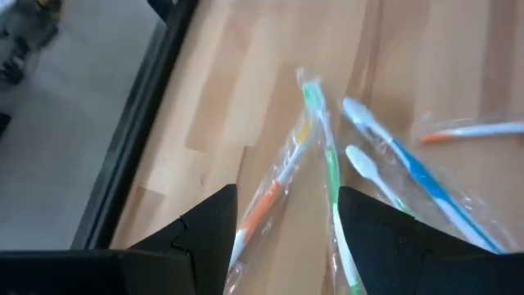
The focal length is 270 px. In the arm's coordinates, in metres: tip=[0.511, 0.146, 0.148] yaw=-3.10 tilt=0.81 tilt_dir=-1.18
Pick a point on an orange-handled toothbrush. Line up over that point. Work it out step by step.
Orange-handled toothbrush: at (266, 201)
Going straight down, the gripper lands at: (329, 229)
Error right in the picture ≈ -0.054 m
Error up in the picture ≈ 0.026 m
Picture right, in the arm's axes = (cos(yaw), sin(yaw)) = (cos(-3.10), sin(-3.10)) = (-0.999, -0.042)
Picture up, in the arm's axes = (-sin(yaw), cos(yaw)) = (0.042, -0.999)
Move = error right * picture right + error up * picture up = -0.054 * (-0.999, -0.042) + 0.026 * (0.042, -0.999) = (0.055, -0.024) m
New position = tip + move = (0.511, 0.146) + (0.055, -0.024) = (0.566, 0.122) m
Distance to move = sqrt(0.055^2 + (-0.024)^2) = 0.060 m
Lined up before moving (within 0.02 m)? 0.060 >= 0.02, so no
